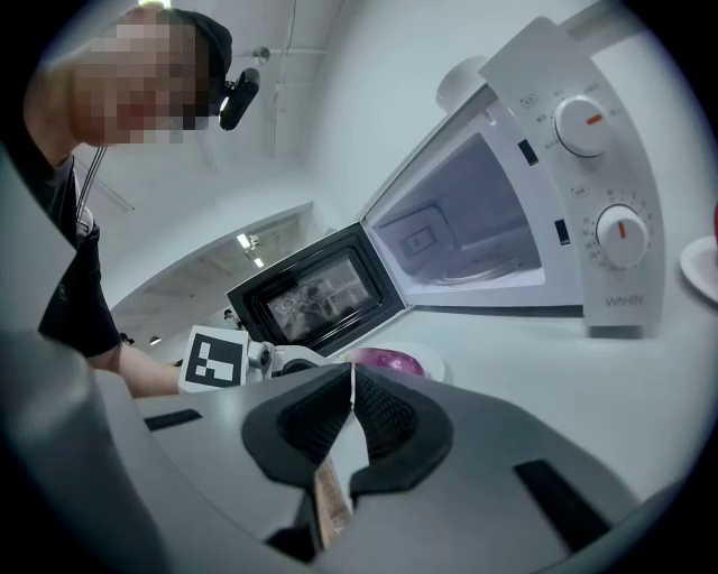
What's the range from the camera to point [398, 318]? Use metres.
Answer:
0.402 metres
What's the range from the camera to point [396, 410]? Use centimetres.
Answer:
6.5 centimetres
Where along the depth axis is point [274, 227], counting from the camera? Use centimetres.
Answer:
354.7 centimetres
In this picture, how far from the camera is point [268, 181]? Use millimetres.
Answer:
2169 millimetres
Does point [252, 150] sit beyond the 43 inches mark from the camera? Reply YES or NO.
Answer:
YES
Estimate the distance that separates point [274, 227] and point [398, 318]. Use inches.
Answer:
156.8 inches
